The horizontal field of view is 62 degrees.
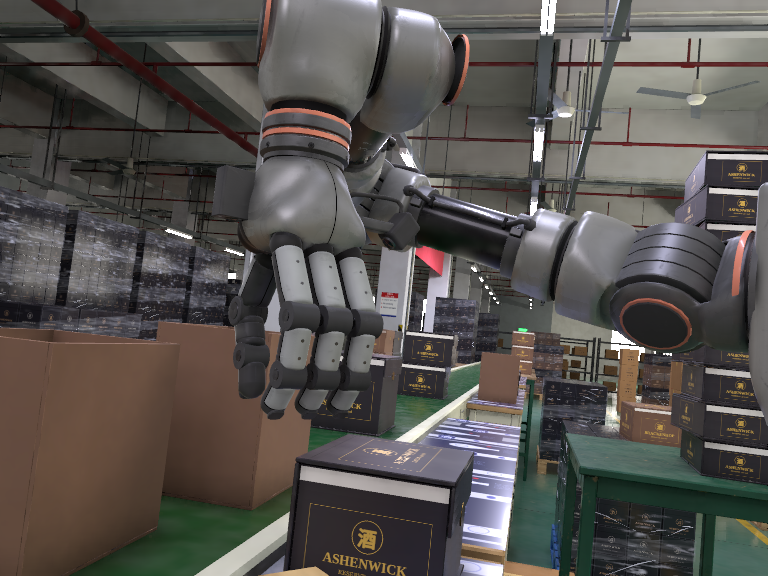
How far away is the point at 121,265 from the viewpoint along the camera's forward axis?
613.9 cm

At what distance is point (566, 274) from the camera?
0.63m

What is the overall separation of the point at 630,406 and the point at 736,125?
287.85 inches

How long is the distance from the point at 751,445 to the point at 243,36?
5.40m

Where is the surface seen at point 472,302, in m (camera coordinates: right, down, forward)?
(1.637, 0.268, 11.753)

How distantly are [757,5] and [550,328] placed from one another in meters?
26.51

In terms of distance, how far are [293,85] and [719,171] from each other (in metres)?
1.31

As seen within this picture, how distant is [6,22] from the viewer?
5.94 meters

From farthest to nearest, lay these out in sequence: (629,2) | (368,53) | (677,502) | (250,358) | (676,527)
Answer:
1. (629,2)
2. (676,527)
3. (677,502)
4. (250,358)
5. (368,53)

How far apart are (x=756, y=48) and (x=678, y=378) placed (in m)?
3.74

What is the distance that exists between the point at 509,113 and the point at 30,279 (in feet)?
22.57

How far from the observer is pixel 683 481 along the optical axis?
4.252 ft

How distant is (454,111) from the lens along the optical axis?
31.554 ft

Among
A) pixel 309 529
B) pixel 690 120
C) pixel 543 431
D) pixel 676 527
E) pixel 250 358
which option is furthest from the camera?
pixel 690 120

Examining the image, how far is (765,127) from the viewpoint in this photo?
8345 mm

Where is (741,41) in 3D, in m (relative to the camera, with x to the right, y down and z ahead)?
(3.877, -2.673, 6.892)

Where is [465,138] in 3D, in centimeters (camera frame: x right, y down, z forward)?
(96.6, -177.1, 753.0)

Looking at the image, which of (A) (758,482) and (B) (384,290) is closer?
(A) (758,482)

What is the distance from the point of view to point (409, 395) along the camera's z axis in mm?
2531

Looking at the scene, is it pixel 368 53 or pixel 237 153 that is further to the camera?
pixel 237 153

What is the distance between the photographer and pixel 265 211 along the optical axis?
1.266ft

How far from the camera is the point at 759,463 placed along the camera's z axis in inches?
53.12

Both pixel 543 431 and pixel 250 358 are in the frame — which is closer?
pixel 250 358
